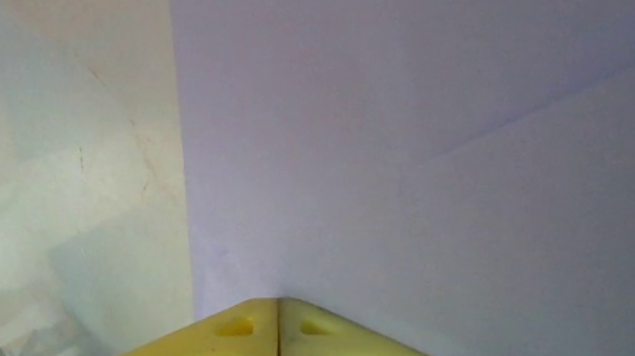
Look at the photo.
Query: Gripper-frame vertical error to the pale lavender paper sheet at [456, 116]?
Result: Up by 1.9 inches.
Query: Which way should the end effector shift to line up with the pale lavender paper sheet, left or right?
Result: Right.
